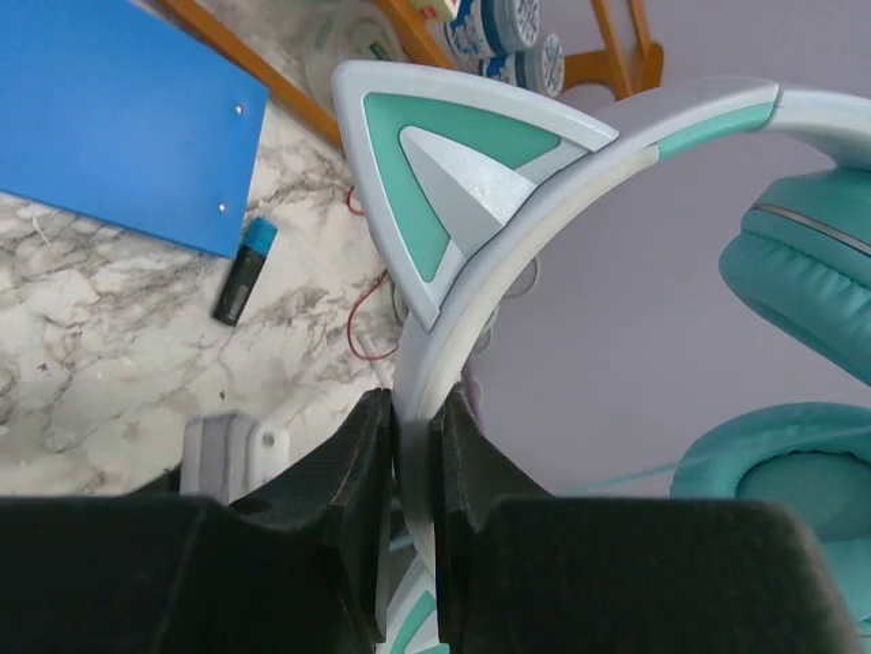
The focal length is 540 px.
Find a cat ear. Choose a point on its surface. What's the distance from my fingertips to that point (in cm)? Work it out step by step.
Where the fingertips would meet: pixel (415, 401), depth ~ 14.9 cm
Cat ear: pixel (449, 149), depth ~ 10.6 cm
Forward = object depth - fingertip depth = 10.6 - 14.9 = -4.3 cm
Right of the fingertips ~ 0.9 cm
Down from the fingertips ~ -5.5 cm
Straight-line distance = sqrt(forward**2 + right**2 + down**2) = sqrt((-4.3)**2 + 0.9**2 + (-5.5)**2) = 7.0 cm
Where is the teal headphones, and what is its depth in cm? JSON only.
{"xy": [472, 169], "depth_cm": 10.7}
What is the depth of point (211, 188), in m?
0.45
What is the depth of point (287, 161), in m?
0.54
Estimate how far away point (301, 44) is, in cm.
53.5
